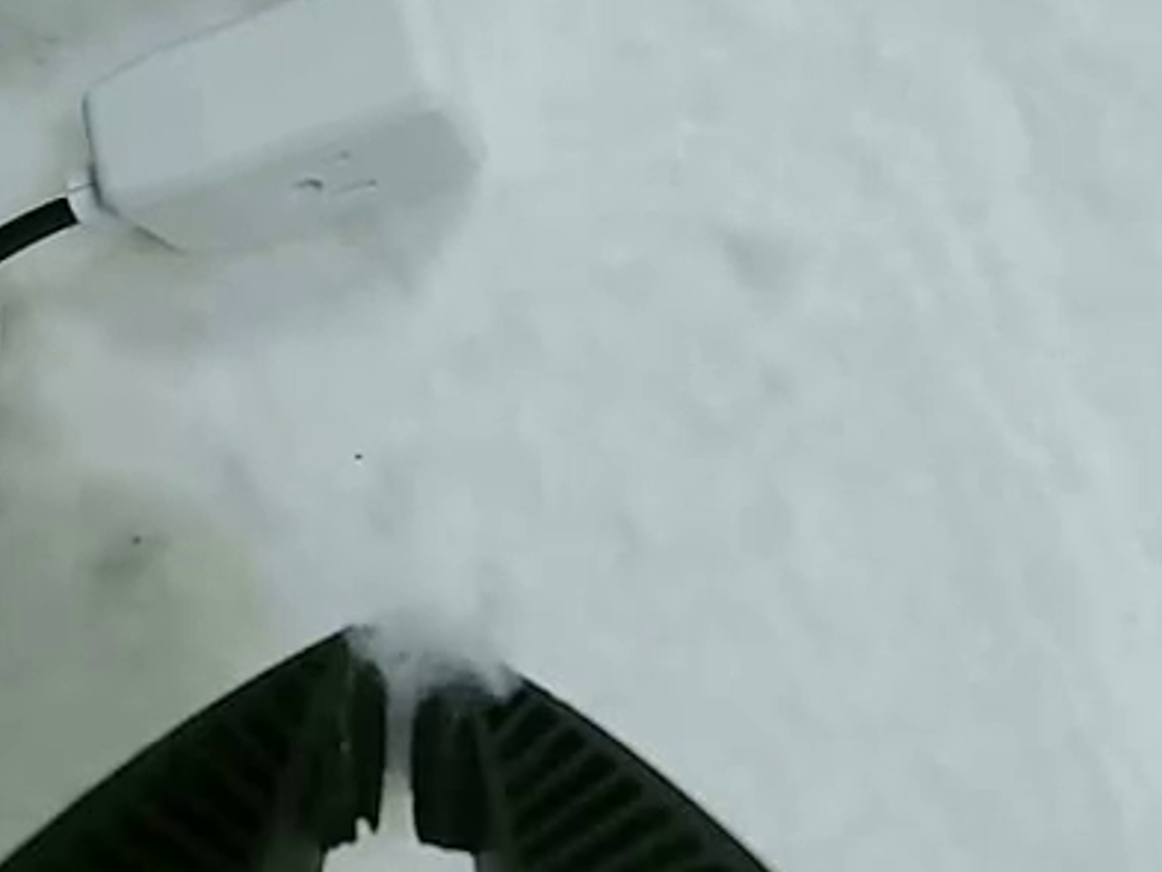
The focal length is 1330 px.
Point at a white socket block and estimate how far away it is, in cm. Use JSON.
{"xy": [300, 119], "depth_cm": 17.3}
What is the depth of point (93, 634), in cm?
20.1
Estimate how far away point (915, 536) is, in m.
0.18
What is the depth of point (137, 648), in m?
0.20
